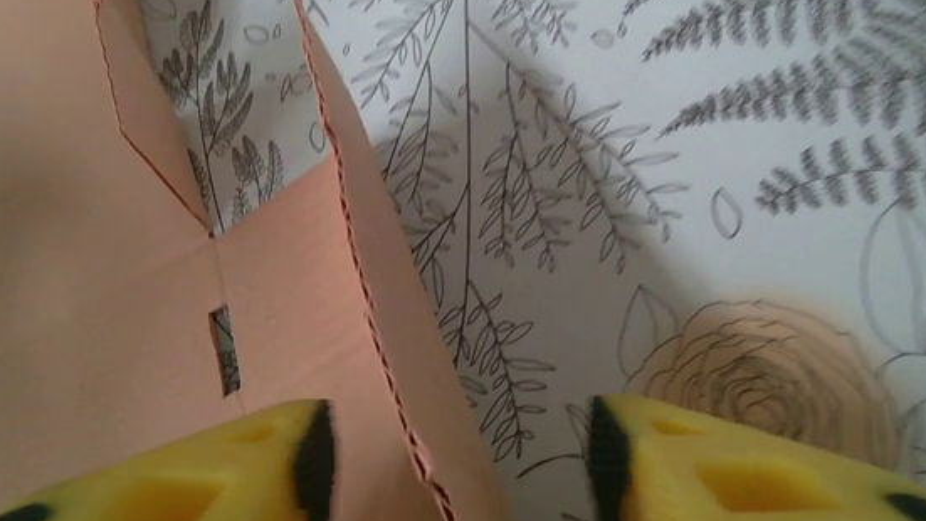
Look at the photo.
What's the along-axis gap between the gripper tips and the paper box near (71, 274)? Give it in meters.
~0.065 meters

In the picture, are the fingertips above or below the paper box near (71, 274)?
below

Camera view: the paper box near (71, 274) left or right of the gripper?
left

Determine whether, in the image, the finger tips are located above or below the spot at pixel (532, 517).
above

